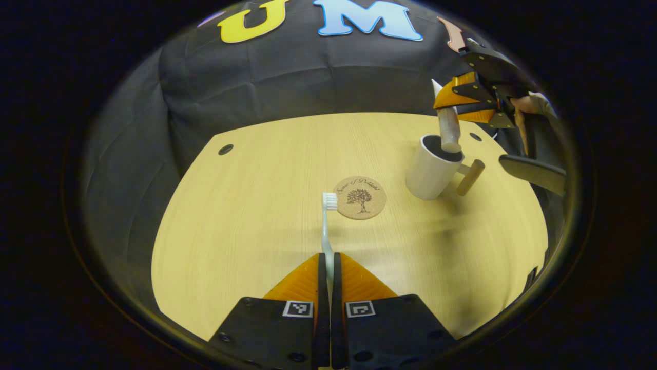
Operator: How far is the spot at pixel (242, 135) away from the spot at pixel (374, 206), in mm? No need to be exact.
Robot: Approximately 548mm.
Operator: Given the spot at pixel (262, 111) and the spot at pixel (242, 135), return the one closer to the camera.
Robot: The closer one is the spot at pixel (242, 135).
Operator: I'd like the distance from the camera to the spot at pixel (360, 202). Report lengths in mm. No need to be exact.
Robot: Depth: 305mm.
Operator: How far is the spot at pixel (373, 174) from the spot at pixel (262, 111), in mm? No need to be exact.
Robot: ~609mm
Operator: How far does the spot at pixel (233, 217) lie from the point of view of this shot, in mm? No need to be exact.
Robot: Estimated at 303mm.
